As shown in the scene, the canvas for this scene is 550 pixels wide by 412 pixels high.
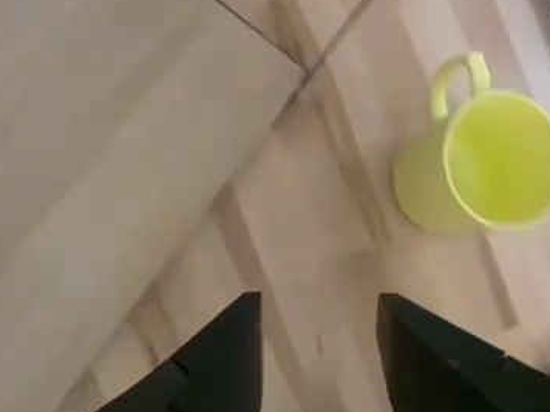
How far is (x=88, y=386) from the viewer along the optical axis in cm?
32.0

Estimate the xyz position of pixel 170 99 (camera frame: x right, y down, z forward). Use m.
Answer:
(-0.064, -0.065, 0.315)

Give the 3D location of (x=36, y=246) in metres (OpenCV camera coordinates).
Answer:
(-0.137, 0.023, 0.290)

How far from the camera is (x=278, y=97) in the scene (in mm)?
333

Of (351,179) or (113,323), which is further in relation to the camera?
(351,179)

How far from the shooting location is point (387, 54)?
0.393 meters

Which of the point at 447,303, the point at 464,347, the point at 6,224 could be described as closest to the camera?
the point at 464,347

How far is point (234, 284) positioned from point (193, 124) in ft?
0.367

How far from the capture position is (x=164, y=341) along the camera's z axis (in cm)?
33.5

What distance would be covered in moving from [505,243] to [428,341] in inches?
13.52

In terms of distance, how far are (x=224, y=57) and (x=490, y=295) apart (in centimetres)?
26.1

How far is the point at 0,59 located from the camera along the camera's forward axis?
30.0 centimetres

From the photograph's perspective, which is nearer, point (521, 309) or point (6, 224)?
point (6, 224)

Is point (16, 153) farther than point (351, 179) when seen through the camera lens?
No

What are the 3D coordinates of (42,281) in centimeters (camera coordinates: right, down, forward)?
(-13.3, 4.3, 28.8)

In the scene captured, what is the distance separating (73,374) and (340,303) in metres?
0.180

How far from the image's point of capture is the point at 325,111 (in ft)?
1.239

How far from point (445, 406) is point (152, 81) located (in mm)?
282

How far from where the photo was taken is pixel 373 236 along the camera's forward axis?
0.371 meters

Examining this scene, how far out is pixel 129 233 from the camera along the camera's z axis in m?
0.299

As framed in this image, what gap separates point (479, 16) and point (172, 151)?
0.278 meters

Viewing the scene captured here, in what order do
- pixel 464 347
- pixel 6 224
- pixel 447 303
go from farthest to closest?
pixel 447 303 → pixel 6 224 → pixel 464 347

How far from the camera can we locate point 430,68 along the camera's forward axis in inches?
15.66
